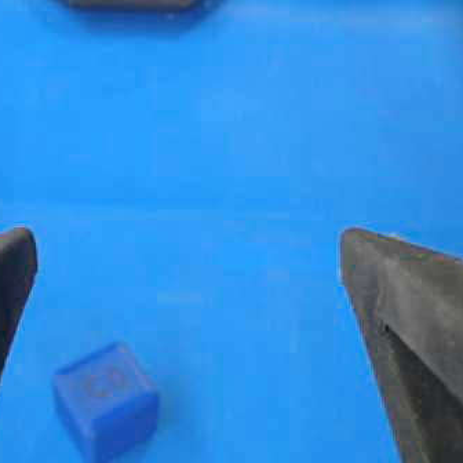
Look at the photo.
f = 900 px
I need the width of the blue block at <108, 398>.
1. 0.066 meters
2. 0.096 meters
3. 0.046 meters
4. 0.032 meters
3
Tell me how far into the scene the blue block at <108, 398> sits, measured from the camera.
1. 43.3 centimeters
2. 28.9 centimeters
1
